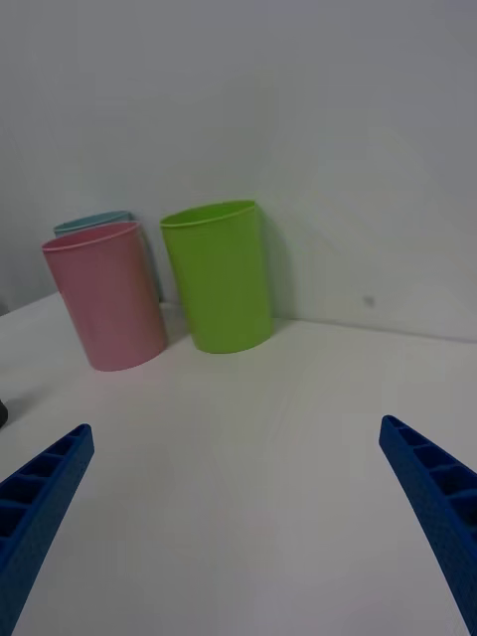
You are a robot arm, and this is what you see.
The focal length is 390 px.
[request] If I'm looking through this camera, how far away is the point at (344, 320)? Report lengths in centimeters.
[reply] 63.5 centimeters
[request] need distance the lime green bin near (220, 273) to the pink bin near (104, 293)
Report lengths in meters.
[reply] 0.182 meters
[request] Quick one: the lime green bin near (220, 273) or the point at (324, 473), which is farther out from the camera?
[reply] the lime green bin near (220, 273)
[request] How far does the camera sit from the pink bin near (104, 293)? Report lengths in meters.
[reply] 0.600 meters
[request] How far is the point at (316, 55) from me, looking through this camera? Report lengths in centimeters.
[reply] 46.5 centimeters
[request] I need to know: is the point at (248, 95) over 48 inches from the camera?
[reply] no
